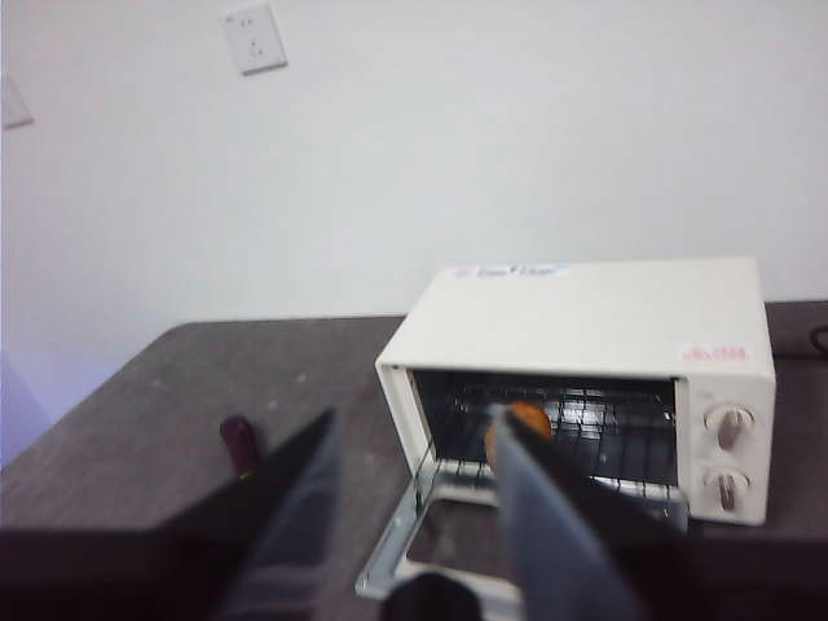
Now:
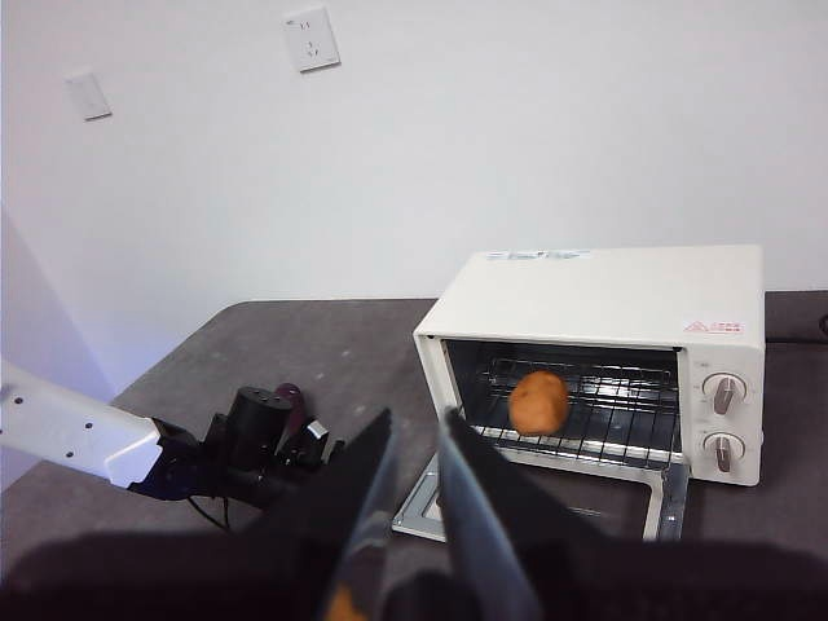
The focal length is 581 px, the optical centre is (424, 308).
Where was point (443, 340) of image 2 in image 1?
[409, 371]
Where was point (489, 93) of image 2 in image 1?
[452, 95]
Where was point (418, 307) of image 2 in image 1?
[381, 326]
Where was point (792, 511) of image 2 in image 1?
hidden
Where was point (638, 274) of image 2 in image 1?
[623, 292]
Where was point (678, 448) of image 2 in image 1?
[675, 483]
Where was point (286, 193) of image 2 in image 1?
[232, 204]
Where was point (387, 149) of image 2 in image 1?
[342, 156]
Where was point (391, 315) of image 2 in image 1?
[351, 335]
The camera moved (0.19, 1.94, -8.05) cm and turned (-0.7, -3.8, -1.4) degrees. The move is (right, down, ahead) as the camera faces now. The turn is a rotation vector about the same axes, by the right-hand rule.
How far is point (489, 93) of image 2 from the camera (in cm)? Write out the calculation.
In image 1: (452, 95)
Lens distortion: small
Corrected for the turn = (452, 95) rotated by (0.7, 3.8, 1.4) degrees = (496, 87)
Parallax in x = 496 - 489 = 7 px, too small to triangulate
Estimated depth ≈ 92.5 cm
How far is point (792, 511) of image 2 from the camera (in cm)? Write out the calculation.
In image 1: hidden, so can't triangulate
Estimated depth ≈ 60.0 cm
